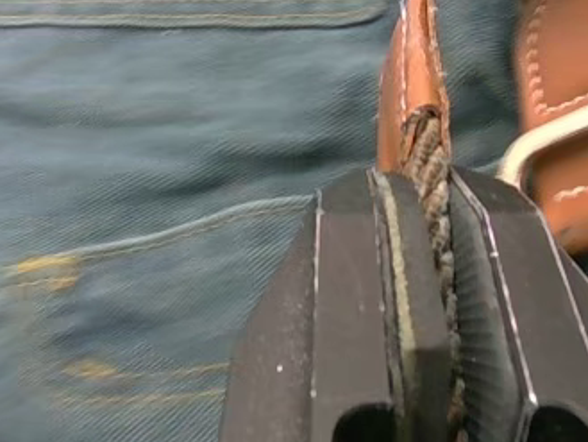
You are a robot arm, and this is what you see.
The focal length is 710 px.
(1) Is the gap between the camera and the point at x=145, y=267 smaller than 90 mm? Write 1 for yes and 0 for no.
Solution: 0
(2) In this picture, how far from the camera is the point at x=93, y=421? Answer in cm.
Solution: about 14.7 cm
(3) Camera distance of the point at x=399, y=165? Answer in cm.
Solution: about 8.5 cm
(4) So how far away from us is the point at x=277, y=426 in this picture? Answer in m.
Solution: about 0.057 m
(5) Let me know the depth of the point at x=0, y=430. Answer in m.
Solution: about 0.154 m
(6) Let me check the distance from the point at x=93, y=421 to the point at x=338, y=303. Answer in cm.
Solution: about 10.0 cm
